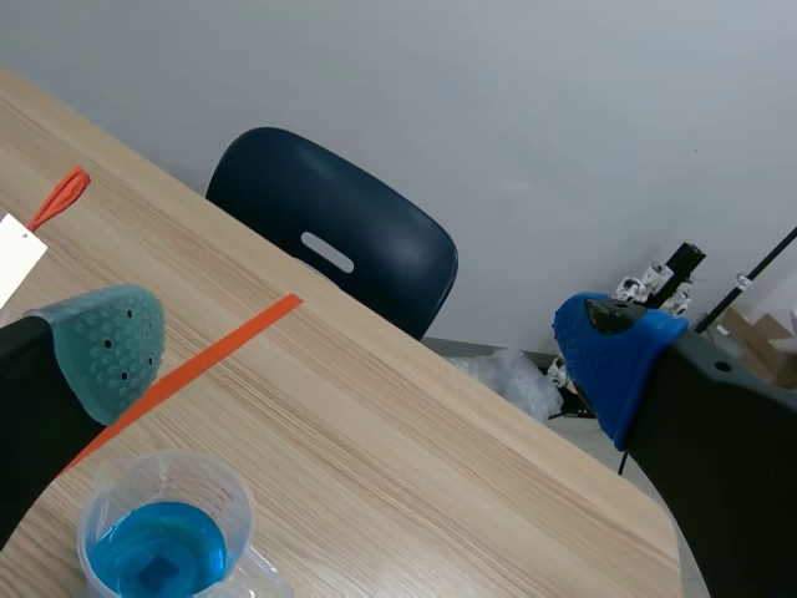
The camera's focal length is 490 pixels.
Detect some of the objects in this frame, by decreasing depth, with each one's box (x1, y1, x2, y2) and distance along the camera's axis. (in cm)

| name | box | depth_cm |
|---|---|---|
| cardboard box | [721, 308, 797, 389] | 200.0 |
| clear plastic bag | [450, 349, 563, 422] | 190.3 |
| dark blue chair | [207, 128, 458, 339] | 79.8 |
| orange tape strip | [65, 294, 303, 471] | 44.7 |
| white tag | [0, 214, 46, 309] | 33.3 |
| clear plastic measuring cup | [77, 451, 291, 598] | 31.2 |

